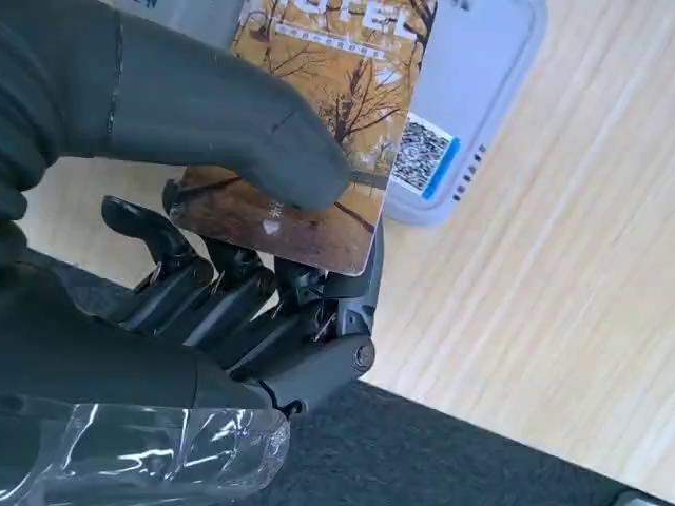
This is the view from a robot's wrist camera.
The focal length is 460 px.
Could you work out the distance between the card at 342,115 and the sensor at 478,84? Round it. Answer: 6 cm
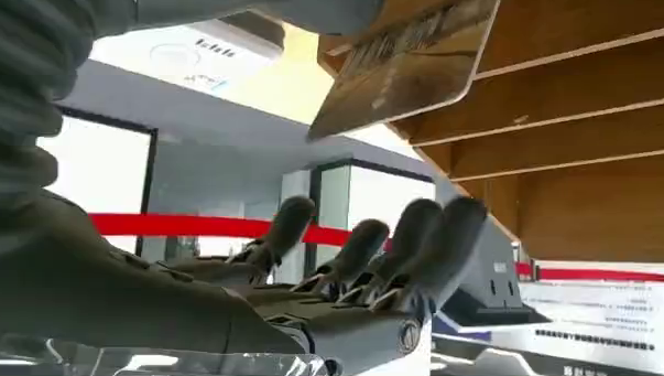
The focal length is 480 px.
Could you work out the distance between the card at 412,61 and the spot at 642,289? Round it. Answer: 491 cm
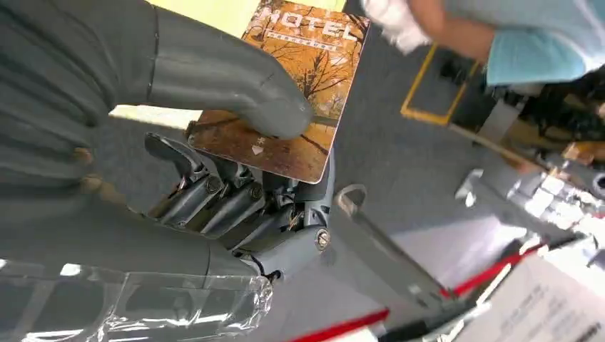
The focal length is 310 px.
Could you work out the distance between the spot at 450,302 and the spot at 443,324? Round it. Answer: 11 cm
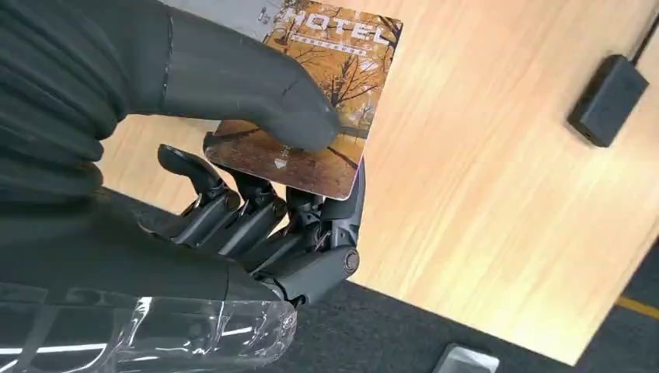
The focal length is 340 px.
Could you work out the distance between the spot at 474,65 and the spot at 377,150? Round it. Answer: 11 cm
